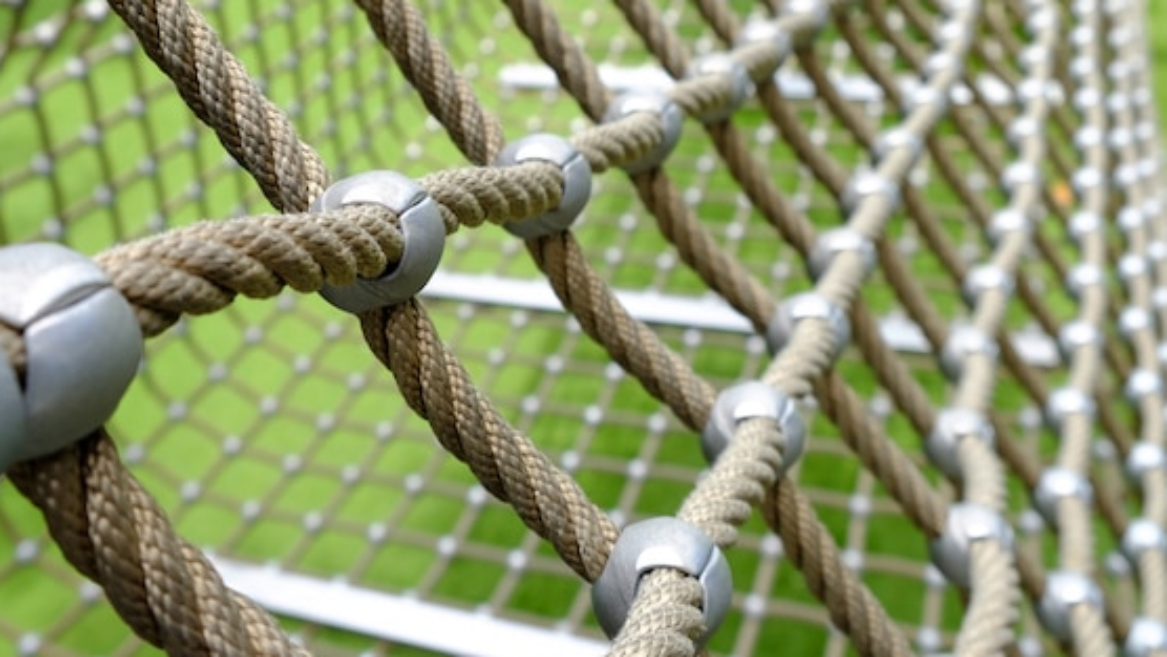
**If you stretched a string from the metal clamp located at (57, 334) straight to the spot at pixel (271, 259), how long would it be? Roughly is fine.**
Roughly 8 centimeters.

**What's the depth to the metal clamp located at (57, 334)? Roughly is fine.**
Close to 38 centimeters.

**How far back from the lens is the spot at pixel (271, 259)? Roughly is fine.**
Maybe 46 centimeters.

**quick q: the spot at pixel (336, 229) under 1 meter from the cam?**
Yes.

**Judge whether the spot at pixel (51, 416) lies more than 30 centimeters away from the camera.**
Yes.

